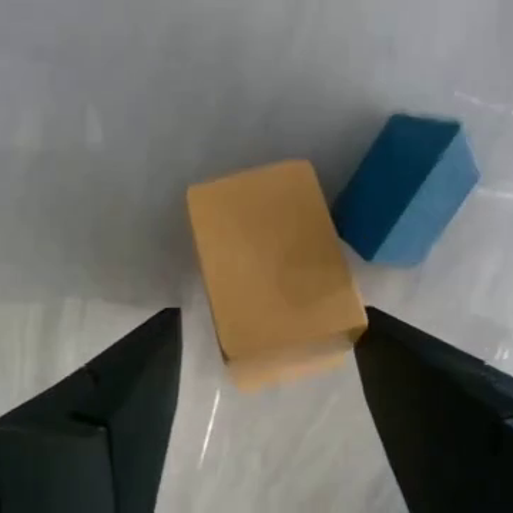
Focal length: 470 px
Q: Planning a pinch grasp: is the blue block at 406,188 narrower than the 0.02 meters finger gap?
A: No.
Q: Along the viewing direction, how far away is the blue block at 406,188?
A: Around 9.5 centimeters.
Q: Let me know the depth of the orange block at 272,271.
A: Around 8.8 centimeters.
